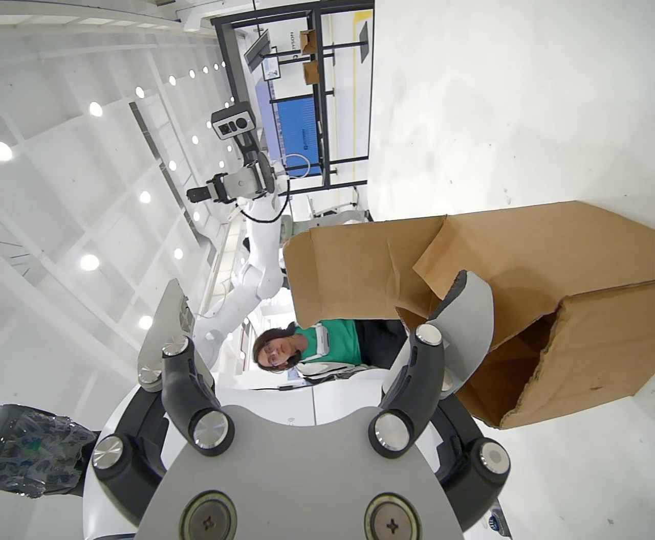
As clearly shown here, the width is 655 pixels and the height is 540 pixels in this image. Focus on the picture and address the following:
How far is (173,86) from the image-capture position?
4394mm

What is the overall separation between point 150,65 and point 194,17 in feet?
4.33

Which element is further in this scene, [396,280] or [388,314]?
[388,314]

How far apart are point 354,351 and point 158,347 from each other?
1309 millimetres

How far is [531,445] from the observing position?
18.1 centimetres

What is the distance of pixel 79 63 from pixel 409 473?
500.1cm

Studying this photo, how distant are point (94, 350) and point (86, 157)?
2431 millimetres

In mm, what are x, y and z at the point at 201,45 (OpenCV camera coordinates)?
(-2306, -4848, 5065)

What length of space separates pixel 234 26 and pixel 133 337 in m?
3.92

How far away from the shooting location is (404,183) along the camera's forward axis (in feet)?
1.26

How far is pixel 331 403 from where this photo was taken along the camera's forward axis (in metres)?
0.43

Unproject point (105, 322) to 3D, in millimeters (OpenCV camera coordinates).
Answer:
(-2596, 709, 3132)

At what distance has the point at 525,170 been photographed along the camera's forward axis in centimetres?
16.1

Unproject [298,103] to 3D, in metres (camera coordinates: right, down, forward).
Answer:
(-0.160, -2.555, 3.745)

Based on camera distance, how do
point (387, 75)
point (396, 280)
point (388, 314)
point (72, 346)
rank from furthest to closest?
point (72, 346)
point (387, 75)
point (388, 314)
point (396, 280)

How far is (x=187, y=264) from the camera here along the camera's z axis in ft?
15.08

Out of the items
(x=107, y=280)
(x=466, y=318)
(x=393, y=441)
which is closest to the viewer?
(x=393, y=441)

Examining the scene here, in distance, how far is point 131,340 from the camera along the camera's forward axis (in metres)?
3.46

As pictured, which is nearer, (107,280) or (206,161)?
(107,280)

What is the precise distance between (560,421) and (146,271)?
457.3 centimetres

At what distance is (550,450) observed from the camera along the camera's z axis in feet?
0.53

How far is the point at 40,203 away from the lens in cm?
259.5

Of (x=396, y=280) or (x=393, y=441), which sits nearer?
(x=393, y=441)
